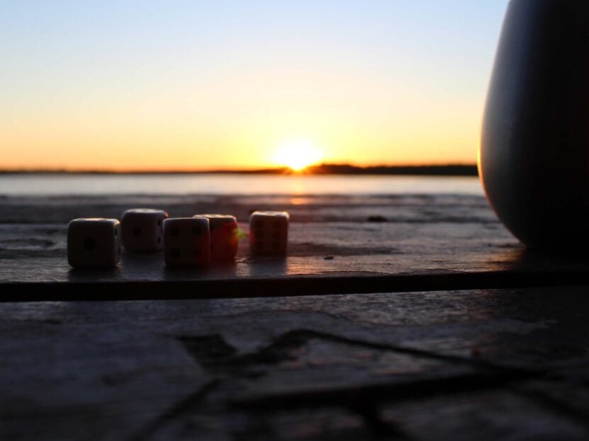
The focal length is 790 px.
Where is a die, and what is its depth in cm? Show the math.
Position in the image: (93, 243)
Endpoints: (66, 244), (120, 241)
Span in pixels = sqrt((120 - 66)^2 + (244 - 241)^2) = 54 px
Physical span: about 1.9 cm
Depth = focal length * physical span / span in pixels = 790 * 1.9 / 54 = 27.8 cm
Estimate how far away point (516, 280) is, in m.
0.27
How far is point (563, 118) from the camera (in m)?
0.29
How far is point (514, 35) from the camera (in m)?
0.31
